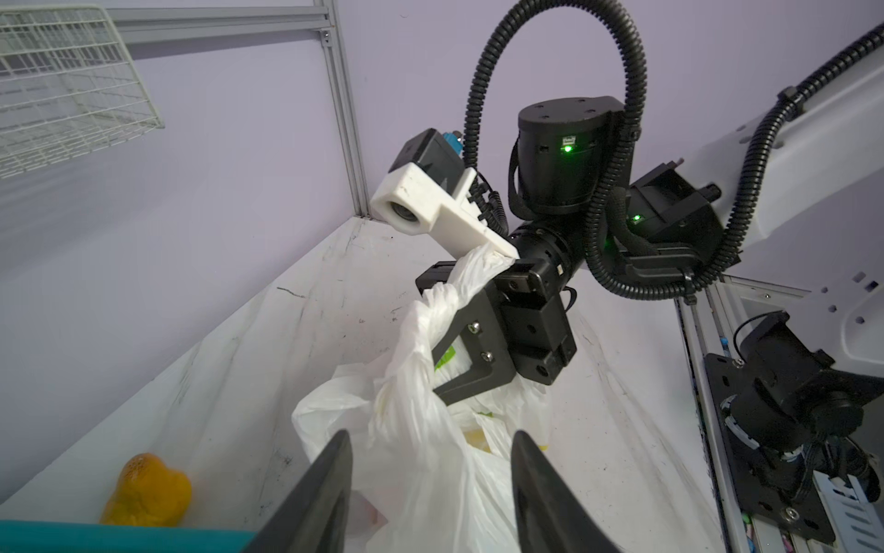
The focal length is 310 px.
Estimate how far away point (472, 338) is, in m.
0.187
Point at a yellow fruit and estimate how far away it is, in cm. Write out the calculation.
Pixel: (148, 500)
Edge pixels: (117, 484), (183, 514)
Span in the image = √((183 − 117)² + (514 − 484)²) = 72 px
Actual span ≈ 6.7 cm
Distance from the camera = focal length × actual span / span in the image = 310 × 6.7 / 72 = 28.8 cm
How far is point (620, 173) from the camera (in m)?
0.186
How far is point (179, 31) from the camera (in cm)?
39.0
